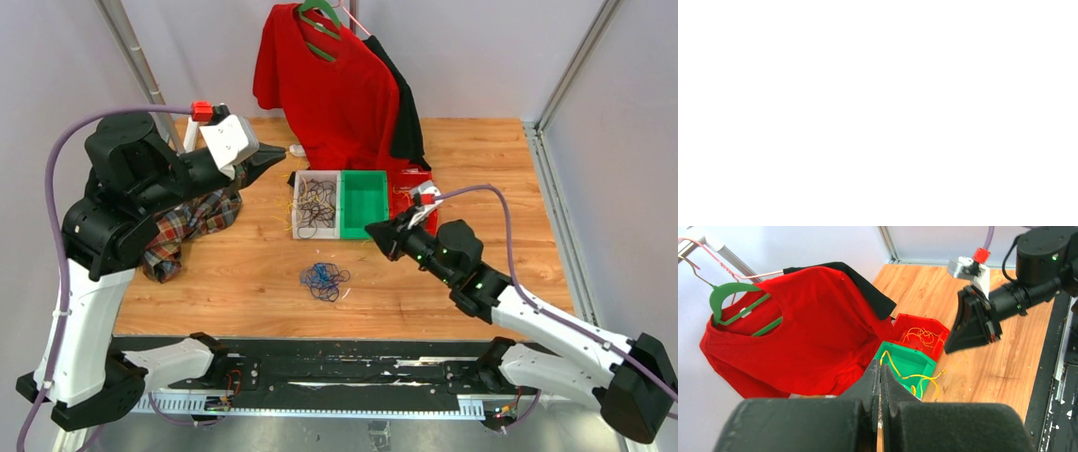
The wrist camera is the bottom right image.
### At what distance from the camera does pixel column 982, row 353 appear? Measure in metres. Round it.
About 0.61 metres from the camera.

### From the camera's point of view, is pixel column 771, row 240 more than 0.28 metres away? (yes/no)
Yes

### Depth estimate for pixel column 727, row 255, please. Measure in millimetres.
The depth is 400 millimetres.

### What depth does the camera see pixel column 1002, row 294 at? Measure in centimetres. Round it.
Looks like 34 centimetres.

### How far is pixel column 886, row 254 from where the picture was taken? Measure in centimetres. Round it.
Approximately 103 centimetres.

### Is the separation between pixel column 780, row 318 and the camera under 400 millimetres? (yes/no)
No

